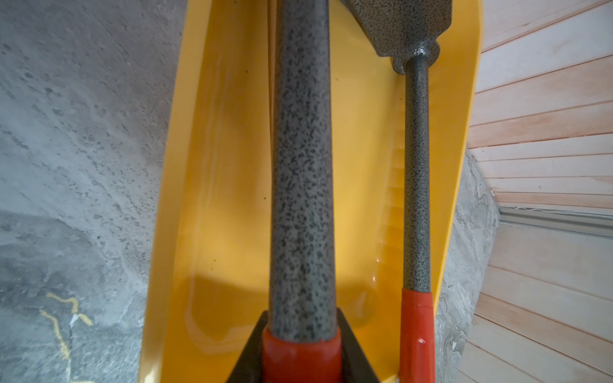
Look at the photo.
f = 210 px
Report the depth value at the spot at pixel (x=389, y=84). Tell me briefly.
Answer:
Approximately 24.1 cm.
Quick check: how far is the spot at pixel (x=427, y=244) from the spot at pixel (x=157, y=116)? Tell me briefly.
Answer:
Just about 22.4 cm.
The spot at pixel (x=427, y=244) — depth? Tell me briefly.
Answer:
18.5 cm, roughly.
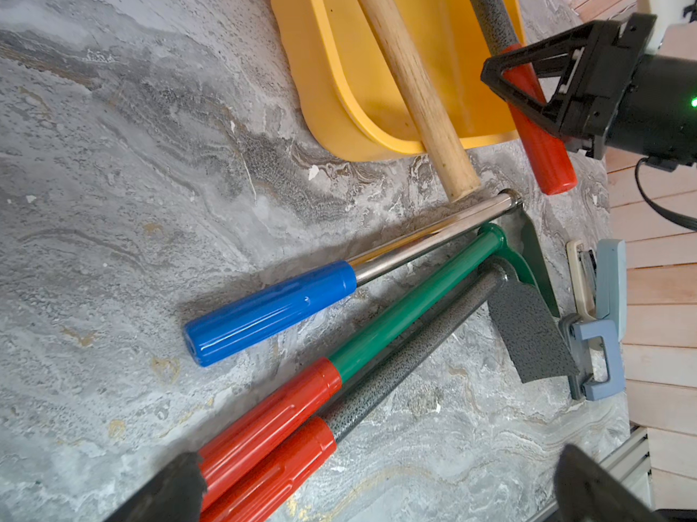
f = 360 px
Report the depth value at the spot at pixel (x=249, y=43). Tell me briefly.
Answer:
Approximately 25.6 cm.
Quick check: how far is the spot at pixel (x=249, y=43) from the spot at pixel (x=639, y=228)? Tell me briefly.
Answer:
Just about 74.6 cm.
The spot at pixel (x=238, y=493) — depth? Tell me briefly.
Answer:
20.5 cm, roughly.
